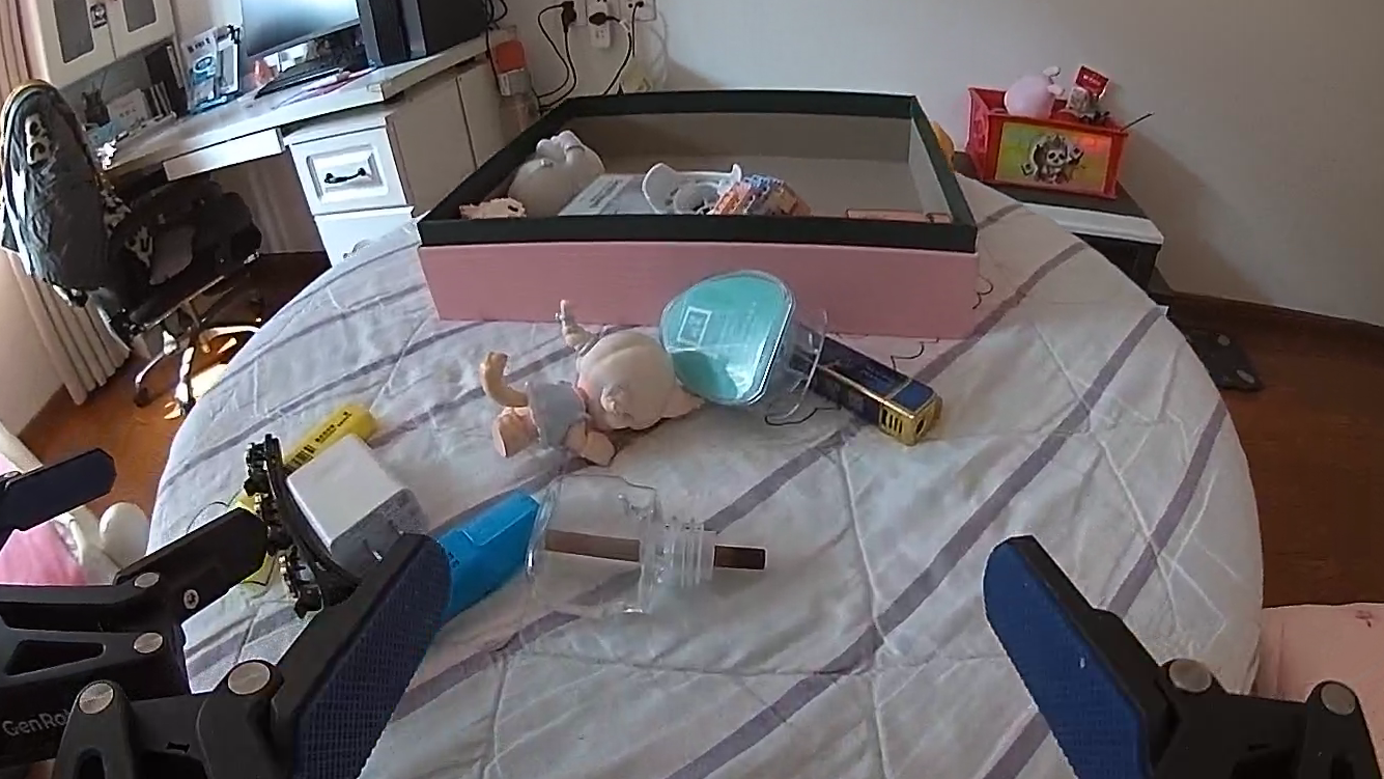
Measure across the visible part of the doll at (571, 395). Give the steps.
Actual size ≈ 7.4 cm
Edge pixels: (499, 446), (653, 338)
Size in the image = sqrt((653 - 499)^2 + (446 - 338)^2) = 188 px
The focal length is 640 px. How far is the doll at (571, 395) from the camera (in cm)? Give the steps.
Depth = focal length * actual size / size in the image = 640 * 7.4 / 188 = 25.2 cm
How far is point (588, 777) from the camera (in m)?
0.143
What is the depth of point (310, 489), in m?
0.208
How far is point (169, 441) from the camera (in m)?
1.298
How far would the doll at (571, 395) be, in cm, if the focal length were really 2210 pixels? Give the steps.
Depth = focal length * actual size / size in the image = 2210 * 7.4 / 188 = 87.0 cm
